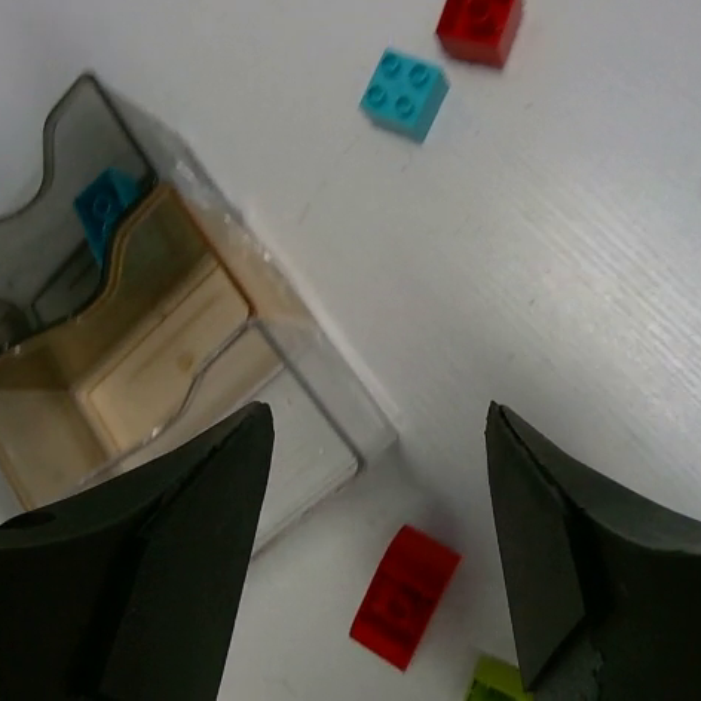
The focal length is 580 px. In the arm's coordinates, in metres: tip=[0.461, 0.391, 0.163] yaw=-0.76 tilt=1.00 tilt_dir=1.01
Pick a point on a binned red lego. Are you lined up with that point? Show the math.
Binned red lego: pixel (418, 566)
Spot straight below the gripper: (473, 412)
Offset right in the picture ≈ -0.023 m
Offset up in the picture ≈ -0.072 m
Picture right, in the arm's axes = (cos(yaw), sin(yaw)) = (cos(-0.76), sin(-0.76)) = (0.725, -0.689)
Picture up, in the arm's axes = (-sin(yaw), cos(yaw)) = (0.689, 0.725)
Move = offset right * picture right + offset up * picture up = -0.023 * (0.725, -0.689) + (-0.072) * (0.689, 0.725) = (-0.066, -0.036) m
Target = tip + move = (0.461, 0.391) + (-0.066, -0.036) = (0.395, 0.355) m
Distance to move = sqrt((-0.066)^2 + (-0.036)^2) = 0.075 m
Lined up (within 0.02 m)? 0.075 >= 0.02, so no
